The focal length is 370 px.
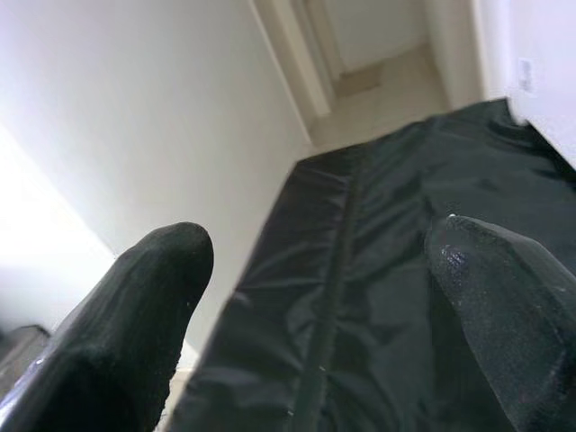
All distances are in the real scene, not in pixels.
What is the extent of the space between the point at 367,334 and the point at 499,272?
8.29 inches

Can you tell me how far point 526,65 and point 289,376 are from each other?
37.3cm

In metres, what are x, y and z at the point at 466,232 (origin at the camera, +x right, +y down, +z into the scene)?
(0.042, 0.004, 0.084)

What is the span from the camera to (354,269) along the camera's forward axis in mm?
329

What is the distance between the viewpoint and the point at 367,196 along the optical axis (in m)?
0.41

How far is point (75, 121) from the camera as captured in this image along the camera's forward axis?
0.84 metres

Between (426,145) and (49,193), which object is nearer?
(426,145)

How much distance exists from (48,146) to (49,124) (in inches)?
1.93

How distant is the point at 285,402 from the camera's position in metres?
0.25

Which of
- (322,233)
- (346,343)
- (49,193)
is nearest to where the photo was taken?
(346,343)

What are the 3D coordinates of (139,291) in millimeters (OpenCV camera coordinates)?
(-28, 14, 68)

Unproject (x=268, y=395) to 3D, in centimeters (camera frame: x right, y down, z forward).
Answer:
(-1.5, 12.9, 25.9)

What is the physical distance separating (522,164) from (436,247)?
31.2cm

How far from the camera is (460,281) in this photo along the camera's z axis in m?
0.09

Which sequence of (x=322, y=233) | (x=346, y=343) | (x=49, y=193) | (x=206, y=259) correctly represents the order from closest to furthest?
(x=206, y=259)
(x=346, y=343)
(x=322, y=233)
(x=49, y=193)

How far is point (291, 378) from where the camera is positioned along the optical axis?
26.3 cm

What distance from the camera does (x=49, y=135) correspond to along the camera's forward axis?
0.79 metres

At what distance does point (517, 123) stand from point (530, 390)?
0.41 meters

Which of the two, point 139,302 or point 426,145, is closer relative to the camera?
point 139,302

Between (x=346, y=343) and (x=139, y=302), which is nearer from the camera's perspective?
(x=139, y=302)

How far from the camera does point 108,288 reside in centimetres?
6.7

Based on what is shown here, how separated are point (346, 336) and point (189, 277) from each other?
21.4 centimetres

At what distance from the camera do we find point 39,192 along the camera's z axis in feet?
2.69
